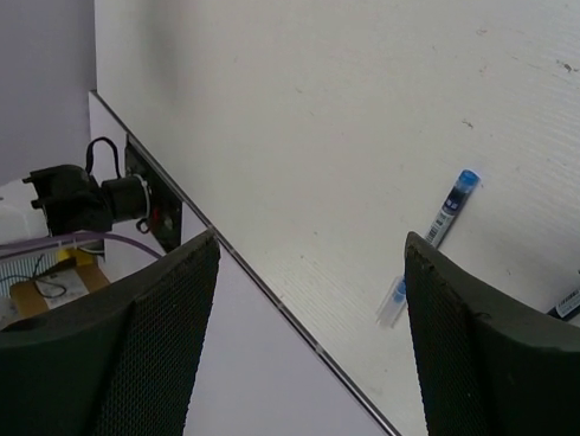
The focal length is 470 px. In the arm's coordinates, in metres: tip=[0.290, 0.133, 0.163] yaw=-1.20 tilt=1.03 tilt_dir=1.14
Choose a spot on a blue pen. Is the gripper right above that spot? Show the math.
Blue pen: at (468, 180)
Going straight down, the gripper lands at: (534, 179)
Offset right in the image: about -0.038 m
Offset up in the image: about -0.007 m
Image right, in the arm's axes = (cos(yaw), sin(yaw)) = (cos(-1.20), sin(-1.20)) = (0.362, -0.932)
Image up, in the arm's axes = (-sin(yaw), cos(yaw)) = (0.932, 0.362)
Move = offset right * image right + offset up * image up = -0.038 * (0.362, -0.932) + (-0.007) * (0.932, 0.362) = (-0.020, 0.033) m
New position = tip + move = (0.290, 0.133) + (-0.020, 0.033) = (0.270, 0.166) m
Length of the move = sqrt((-0.020)^2 + 0.033^2) = 0.039 m
Lined up (within 0.02 m)? 0.039 >= 0.02, so no
